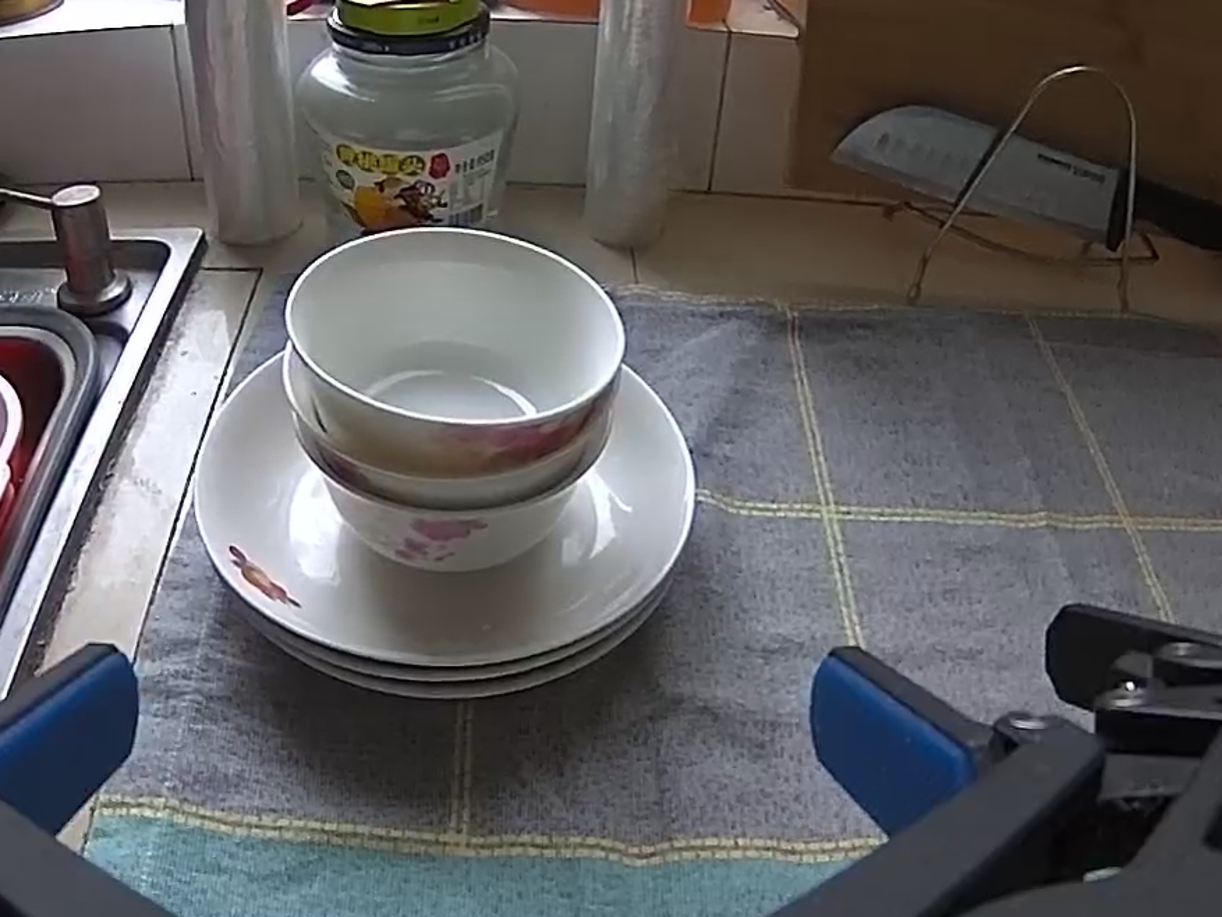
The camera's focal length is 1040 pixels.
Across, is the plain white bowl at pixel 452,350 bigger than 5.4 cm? yes
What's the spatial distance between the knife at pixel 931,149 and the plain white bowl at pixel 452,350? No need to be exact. 31 cm
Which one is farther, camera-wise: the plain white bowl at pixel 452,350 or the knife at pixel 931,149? the knife
